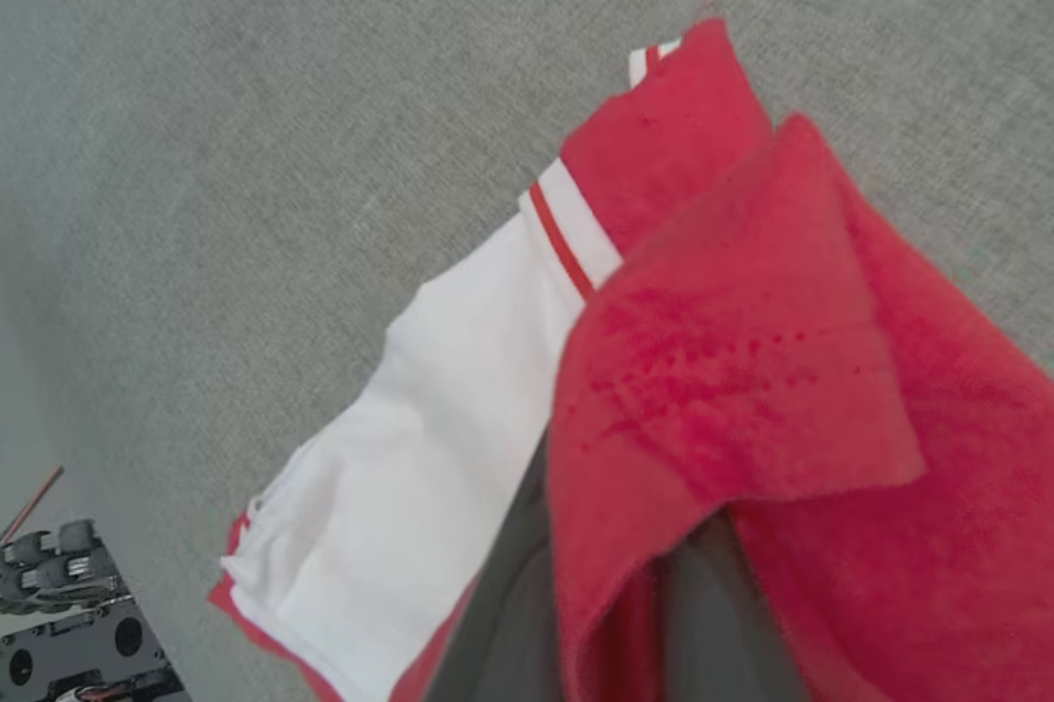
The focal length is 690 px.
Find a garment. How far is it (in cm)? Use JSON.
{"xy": [363, 531], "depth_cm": 16.8}
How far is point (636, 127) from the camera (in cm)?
15.6
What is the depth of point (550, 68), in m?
0.194
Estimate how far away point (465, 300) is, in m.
0.164
